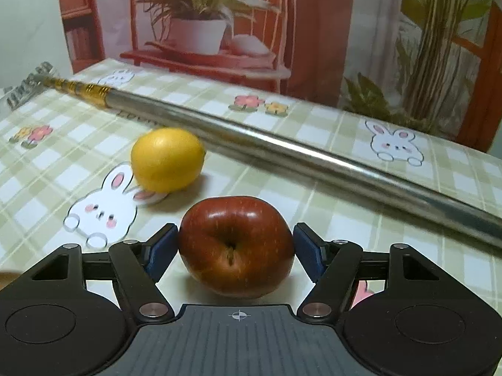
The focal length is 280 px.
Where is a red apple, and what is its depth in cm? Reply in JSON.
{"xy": [235, 238], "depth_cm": 12.7}
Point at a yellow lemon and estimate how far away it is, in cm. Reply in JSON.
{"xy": [167, 158], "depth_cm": 21.1}
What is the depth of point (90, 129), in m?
0.324
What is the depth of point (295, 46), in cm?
52.5
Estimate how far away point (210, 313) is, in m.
0.055
